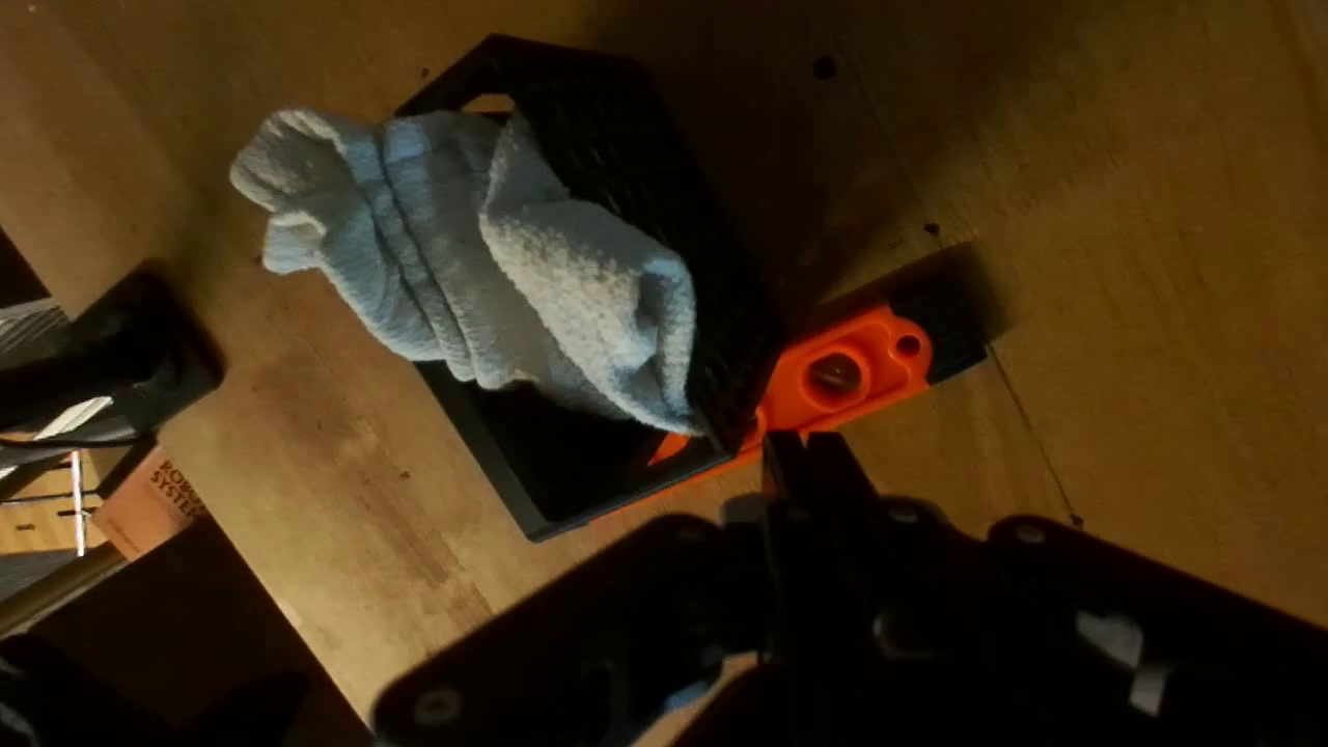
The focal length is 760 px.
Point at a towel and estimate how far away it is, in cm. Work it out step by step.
Location: (394, 200)
Endpoints: (448, 368), (504, 126)
Span in pixels = √((504 − 448)² + (368 − 126)²) = 248 px
Physical span ≈ 7.1 cm
Distance from the camera = focal length × physical span / span in pixels = 760 × 7.1 / 248 = 21.8 cm
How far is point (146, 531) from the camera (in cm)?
99.2
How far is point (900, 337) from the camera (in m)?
0.310
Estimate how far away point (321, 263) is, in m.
0.197
